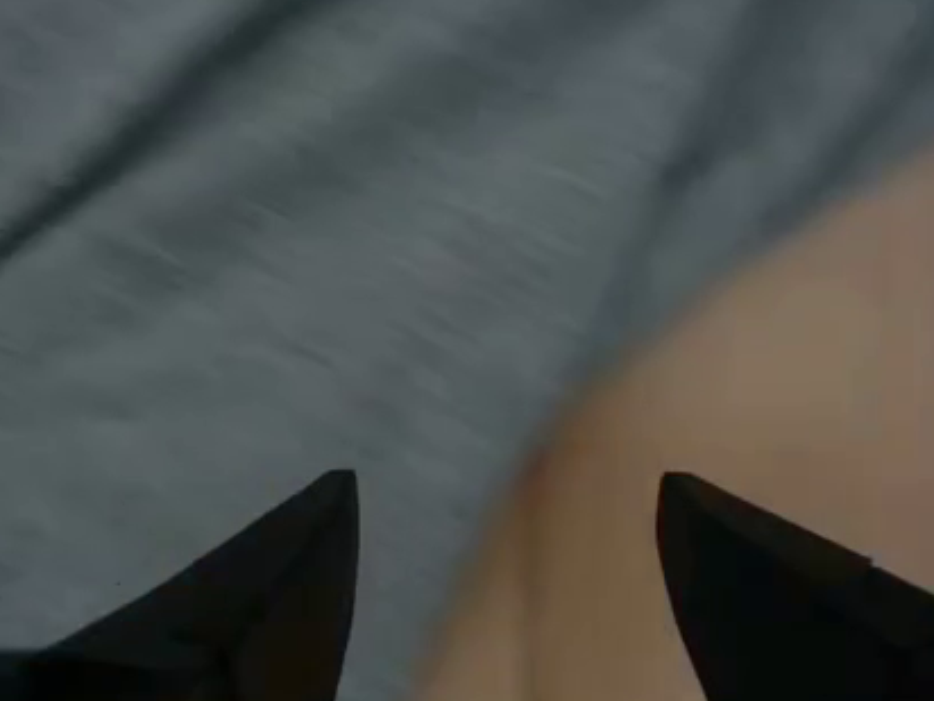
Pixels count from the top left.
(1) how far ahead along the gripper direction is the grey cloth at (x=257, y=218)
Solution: 0.087 m
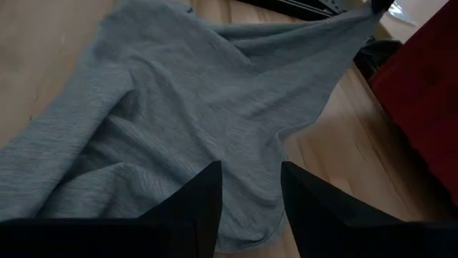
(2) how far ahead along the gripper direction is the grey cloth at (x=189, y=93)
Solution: 0.135 m
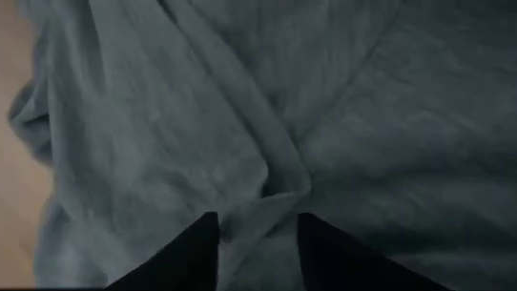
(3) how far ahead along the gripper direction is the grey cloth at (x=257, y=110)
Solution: 0.033 m
